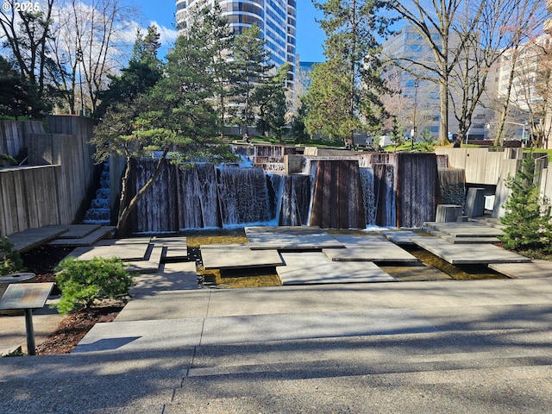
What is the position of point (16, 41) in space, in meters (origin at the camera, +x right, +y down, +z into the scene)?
(-12.64, -8.05, 18.55)

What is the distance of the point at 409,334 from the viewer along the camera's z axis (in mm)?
3996

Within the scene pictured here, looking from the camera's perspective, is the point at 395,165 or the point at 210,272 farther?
the point at 395,165

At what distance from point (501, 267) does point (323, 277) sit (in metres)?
4.34

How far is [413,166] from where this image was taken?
16422 millimetres

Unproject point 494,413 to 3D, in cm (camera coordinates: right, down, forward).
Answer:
(124, 117, 215)

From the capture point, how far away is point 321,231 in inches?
498

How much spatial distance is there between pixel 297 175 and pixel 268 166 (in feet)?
10.1

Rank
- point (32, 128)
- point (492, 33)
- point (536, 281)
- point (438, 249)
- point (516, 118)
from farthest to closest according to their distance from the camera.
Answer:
point (516, 118) > point (492, 33) > point (32, 128) > point (438, 249) > point (536, 281)

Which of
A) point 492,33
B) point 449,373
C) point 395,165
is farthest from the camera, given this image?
point 492,33

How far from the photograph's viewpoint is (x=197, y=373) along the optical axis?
2.79 m

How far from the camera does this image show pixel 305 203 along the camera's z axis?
15844mm

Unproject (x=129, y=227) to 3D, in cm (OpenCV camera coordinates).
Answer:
(-530, 73, 1379)

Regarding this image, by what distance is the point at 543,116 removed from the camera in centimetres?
2642

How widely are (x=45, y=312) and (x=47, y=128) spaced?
40.7 ft

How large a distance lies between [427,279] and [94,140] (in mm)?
9363

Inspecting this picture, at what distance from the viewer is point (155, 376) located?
106 inches

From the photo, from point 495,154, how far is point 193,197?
13445mm

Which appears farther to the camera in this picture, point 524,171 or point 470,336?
point 524,171

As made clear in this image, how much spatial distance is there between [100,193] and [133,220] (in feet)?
9.58

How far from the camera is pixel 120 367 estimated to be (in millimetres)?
2934

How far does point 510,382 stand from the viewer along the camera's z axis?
2475 millimetres

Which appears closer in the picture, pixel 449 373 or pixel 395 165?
pixel 449 373
